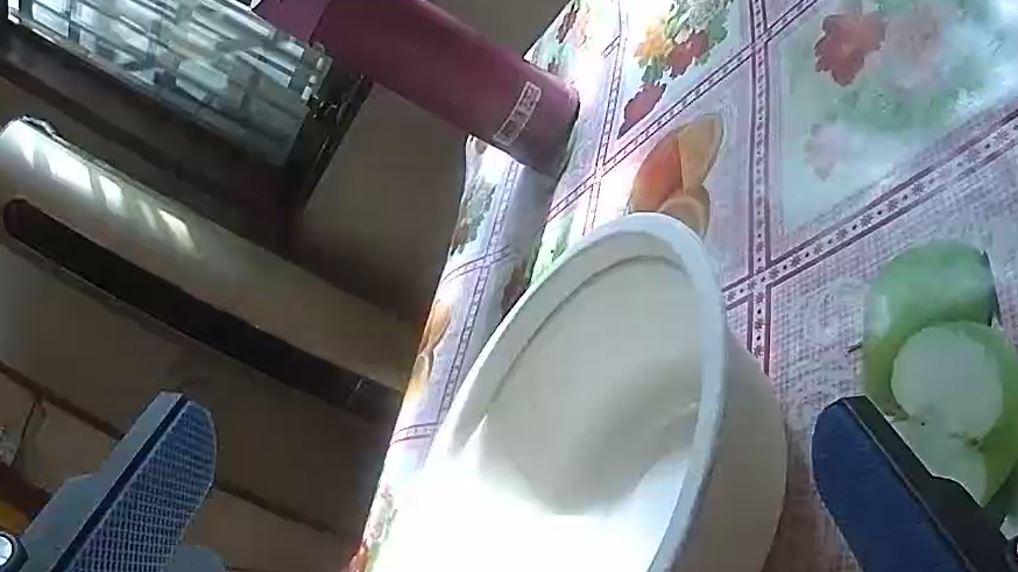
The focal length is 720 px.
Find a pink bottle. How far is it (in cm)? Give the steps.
Position in the image: (386, 33)
Edges: (400, 95), (445, 11)
Apparent size = sqrt((445 - 400)**2 + (95 - 11)**2) = 95 px
Actual size ~ 6.2 cm
Distance = focal length * actual size / apparent size = 720 * 6.2 / 95 = 47.0 cm
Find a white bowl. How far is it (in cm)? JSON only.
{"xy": [586, 528], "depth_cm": 22.5}
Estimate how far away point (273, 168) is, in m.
2.100
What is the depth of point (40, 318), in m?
1.713
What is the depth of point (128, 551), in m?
0.074
